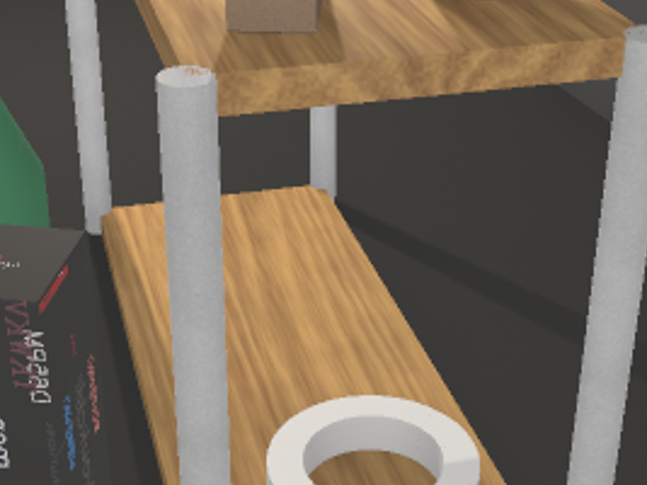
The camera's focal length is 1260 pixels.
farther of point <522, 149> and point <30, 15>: Point <30, 15>
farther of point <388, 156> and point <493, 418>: Point <388, 156>
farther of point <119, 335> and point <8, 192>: Point <119, 335>
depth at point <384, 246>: 96.4 centimeters
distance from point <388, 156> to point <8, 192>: 53.4 centimeters
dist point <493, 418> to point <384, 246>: 22.5 centimeters
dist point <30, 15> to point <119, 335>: 68.6 centimeters
